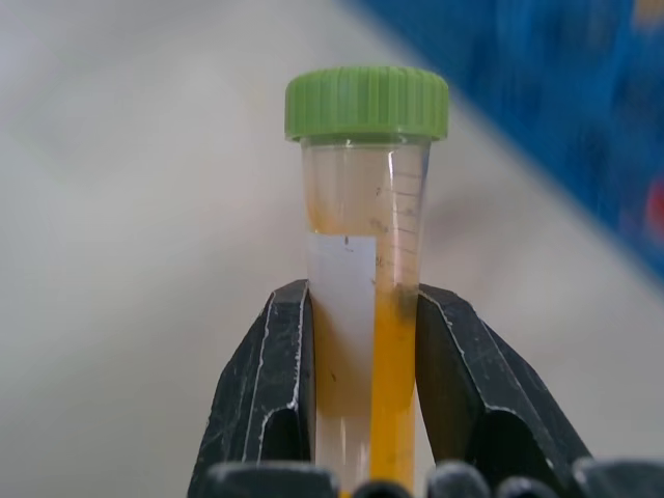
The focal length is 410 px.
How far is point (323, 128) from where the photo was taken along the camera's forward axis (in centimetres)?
7.5

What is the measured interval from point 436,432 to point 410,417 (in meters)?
0.016

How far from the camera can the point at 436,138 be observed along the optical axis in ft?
0.263

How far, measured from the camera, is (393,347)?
0.081 metres

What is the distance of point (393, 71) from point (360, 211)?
0.026 meters

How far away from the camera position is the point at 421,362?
0.280ft

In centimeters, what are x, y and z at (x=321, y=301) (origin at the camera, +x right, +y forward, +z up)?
(-0.1, 8.1, -1.0)

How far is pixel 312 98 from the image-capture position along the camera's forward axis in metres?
0.075

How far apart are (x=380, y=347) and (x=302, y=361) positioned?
21mm

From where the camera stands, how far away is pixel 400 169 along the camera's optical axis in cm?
7.8

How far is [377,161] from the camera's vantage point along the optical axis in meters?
0.077

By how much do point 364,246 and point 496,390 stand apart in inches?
1.29

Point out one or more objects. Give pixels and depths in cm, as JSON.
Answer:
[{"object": "yellow tube", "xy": [364, 301], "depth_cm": 7.8}]

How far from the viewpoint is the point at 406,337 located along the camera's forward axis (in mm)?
83

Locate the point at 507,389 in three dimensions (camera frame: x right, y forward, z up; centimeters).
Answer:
(2.7, 6.1, -2.1)
